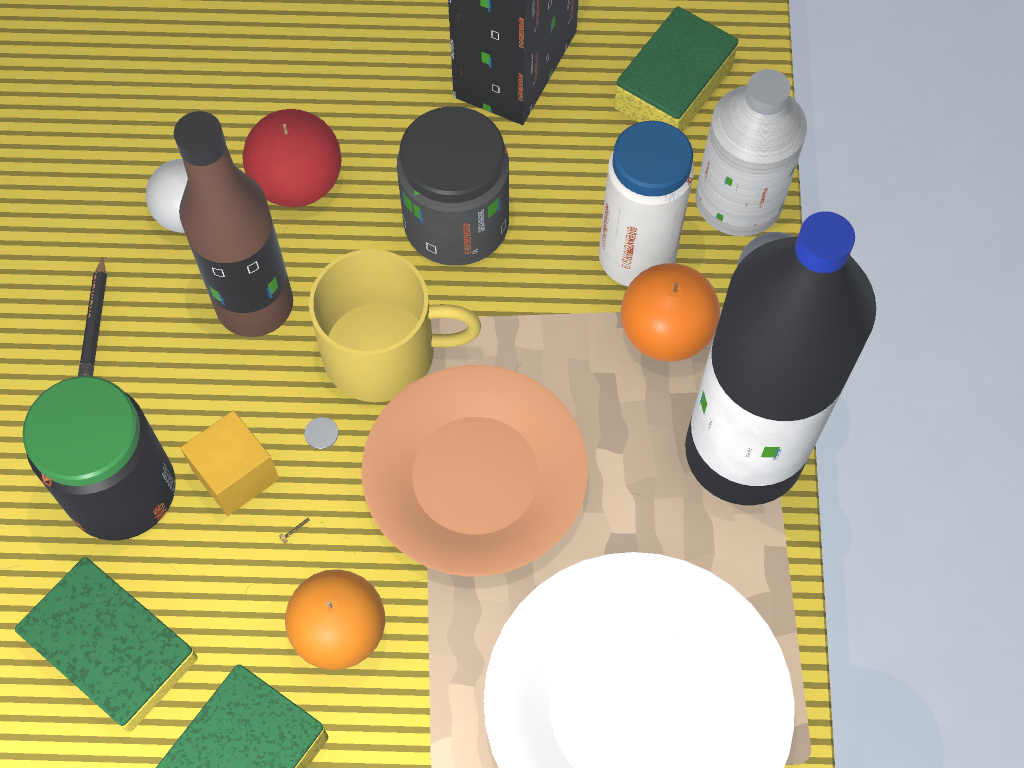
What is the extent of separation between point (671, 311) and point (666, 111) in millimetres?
195

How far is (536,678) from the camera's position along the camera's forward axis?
3.343 ft

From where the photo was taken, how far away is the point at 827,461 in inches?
71.08

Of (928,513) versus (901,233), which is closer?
(928,513)

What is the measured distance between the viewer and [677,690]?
102.0 cm

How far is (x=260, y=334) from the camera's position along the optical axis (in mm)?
1134

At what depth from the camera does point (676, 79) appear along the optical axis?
46.80 inches

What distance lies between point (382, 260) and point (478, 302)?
0.10m

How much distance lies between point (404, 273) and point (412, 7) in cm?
29.9

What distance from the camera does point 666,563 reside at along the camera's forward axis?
40.88 inches

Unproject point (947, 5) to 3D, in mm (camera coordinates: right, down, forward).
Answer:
(608, -529, 2090)

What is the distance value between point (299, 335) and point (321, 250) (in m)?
0.07

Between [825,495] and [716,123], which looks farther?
[825,495]

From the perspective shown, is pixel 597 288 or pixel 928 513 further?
pixel 928 513

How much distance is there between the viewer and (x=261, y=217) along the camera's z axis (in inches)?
40.00

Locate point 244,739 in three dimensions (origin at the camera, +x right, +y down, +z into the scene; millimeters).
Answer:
(-174, 231, 972)

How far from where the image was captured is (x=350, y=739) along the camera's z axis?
1010mm

